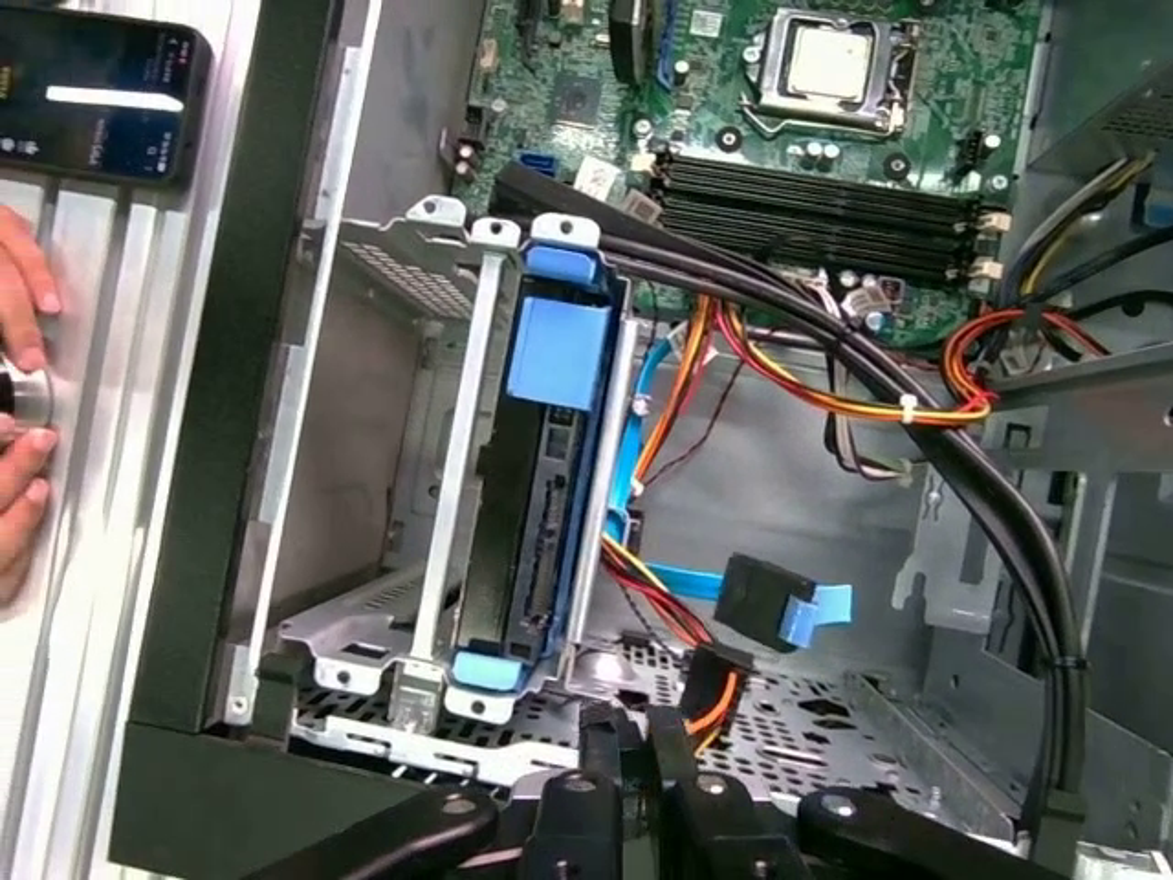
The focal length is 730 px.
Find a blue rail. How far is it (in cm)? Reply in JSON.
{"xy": [552, 343], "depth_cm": 18.6}
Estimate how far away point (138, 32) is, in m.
0.350
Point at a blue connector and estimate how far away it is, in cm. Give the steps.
Pixel: (785, 600)
Endpoints: (771, 648), (794, 573)
Size in pixels = √((794 − 771)² + (648 − 573)²) = 78 px
Physical size ≈ 1.5 cm
Depth = focal length × physical size / size in pixels = 730 × 1.5 / 78 = 14.0 cm
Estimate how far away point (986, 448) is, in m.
0.303
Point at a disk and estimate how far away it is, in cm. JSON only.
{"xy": [536, 523], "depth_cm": 18.9}
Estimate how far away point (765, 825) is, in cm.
9.5
